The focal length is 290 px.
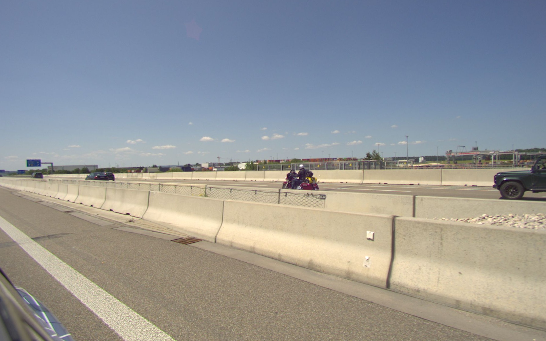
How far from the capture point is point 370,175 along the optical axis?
24.8 m

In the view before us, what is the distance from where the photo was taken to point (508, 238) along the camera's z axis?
2.92 meters

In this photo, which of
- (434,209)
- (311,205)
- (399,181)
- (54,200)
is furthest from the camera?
(399,181)

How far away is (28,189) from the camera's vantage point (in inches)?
862

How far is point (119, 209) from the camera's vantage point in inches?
370

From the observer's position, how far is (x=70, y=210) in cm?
1121

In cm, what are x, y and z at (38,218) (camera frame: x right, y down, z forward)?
(-787, 158, 950)

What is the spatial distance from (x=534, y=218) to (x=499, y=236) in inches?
86.1

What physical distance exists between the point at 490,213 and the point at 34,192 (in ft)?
82.3

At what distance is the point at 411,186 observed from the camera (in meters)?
22.4

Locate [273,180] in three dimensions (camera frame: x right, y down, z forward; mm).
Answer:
(-8, 1131, 32337)

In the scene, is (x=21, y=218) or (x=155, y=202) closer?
(x=155, y=202)

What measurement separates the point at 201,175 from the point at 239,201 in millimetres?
33951

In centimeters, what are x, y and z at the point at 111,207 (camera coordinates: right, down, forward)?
(-560, 123, 990)

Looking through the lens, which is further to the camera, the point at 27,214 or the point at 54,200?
the point at 54,200

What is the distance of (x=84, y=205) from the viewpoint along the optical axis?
38.5 ft

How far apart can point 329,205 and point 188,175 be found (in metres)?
39.9

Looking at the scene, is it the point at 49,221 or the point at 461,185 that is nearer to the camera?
the point at 49,221

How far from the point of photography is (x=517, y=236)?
2877 mm

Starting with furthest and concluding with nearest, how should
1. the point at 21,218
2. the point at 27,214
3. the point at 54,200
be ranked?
the point at 54,200 > the point at 27,214 > the point at 21,218

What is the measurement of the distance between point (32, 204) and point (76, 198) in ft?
11.3

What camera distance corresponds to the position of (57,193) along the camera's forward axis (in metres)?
15.5

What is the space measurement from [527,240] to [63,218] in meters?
11.7
